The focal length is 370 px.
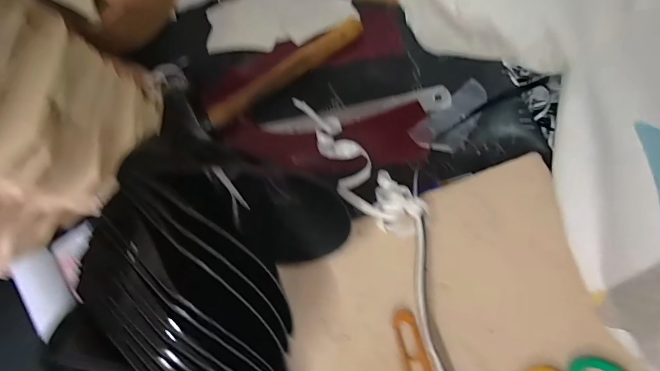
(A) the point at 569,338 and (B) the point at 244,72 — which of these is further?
(B) the point at 244,72

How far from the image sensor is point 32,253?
1.230 feet

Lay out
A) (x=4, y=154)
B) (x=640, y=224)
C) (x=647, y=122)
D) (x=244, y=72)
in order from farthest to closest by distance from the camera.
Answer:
(x=244, y=72) > (x=4, y=154) > (x=640, y=224) > (x=647, y=122)

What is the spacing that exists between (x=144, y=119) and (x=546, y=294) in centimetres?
43.8

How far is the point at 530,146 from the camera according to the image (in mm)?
389

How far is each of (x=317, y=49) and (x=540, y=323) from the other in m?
0.35

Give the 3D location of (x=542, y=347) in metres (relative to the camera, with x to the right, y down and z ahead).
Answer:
(0.181, 0.138, 0.311)

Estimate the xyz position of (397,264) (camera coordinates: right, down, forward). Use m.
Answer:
(0.063, 0.074, 0.341)

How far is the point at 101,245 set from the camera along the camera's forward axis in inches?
13.43

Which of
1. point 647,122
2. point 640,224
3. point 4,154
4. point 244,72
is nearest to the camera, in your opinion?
point 647,122

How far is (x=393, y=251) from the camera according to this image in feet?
1.13

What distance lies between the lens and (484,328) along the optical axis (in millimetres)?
320

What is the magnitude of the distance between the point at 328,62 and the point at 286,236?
209mm

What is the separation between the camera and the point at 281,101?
0.43 meters

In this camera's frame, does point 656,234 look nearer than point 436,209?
Yes

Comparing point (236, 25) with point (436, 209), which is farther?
point (236, 25)

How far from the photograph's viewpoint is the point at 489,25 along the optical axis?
0.736 feet

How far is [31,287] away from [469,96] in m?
0.49

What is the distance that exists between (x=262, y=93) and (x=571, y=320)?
0.37m

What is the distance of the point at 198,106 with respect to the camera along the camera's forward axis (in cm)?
43.7

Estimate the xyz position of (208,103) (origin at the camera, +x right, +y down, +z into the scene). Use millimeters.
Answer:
(-149, -101, 448)

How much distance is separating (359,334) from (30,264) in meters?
0.34

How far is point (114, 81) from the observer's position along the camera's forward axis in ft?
1.31
